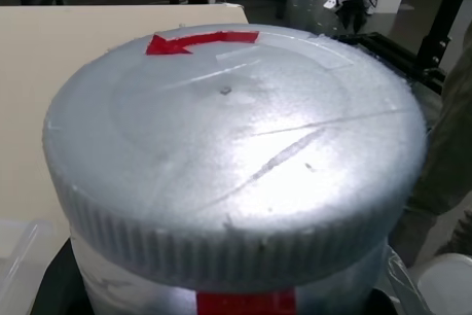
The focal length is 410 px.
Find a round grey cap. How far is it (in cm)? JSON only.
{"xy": [227, 166], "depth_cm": 5.7}
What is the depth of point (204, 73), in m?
0.074
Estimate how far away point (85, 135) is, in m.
0.063
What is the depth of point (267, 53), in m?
0.079
